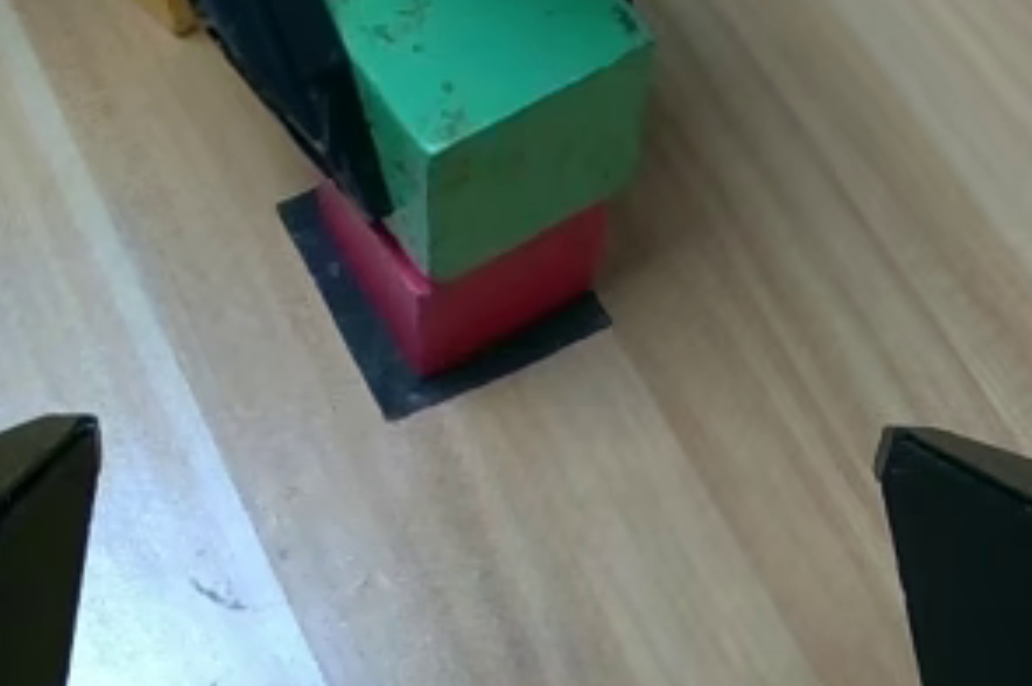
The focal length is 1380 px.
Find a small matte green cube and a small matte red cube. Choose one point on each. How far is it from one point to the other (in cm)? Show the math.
Small matte green cube: pixel (526, 152), depth ≈ 20.9 cm
Small matte red cube: pixel (484, 299), depth ≈ 24.8 cm
Gap in the image plane ≈ 2.0 cm
Depth gap = 24.8 - 20.9 = 3.9 cm
Distance = √(gap in the image plane² + depth gap²) = √(2.0² + 3.9²) = 4.4 cm
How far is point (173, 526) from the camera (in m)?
0.26
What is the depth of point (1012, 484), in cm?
10.8
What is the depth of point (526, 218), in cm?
22.6
